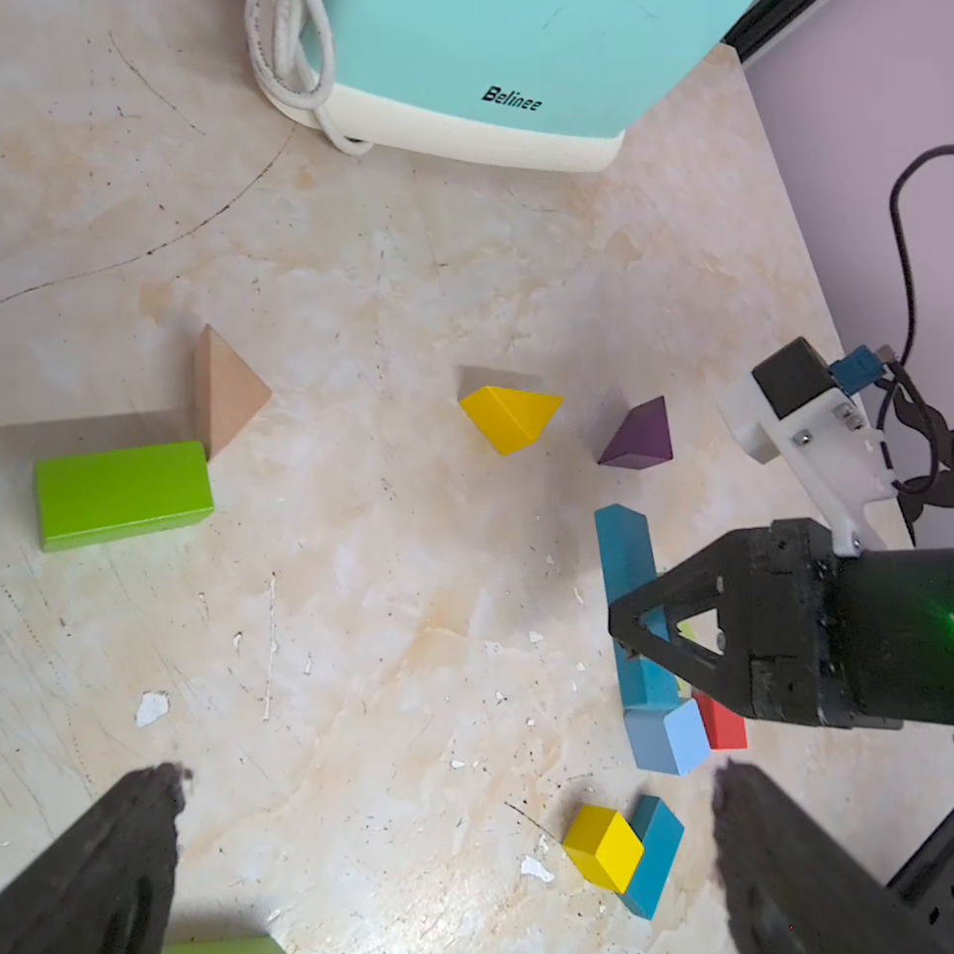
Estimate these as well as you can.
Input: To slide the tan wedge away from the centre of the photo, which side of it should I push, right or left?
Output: right
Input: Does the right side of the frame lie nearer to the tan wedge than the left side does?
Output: no
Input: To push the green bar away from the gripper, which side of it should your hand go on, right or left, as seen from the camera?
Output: right
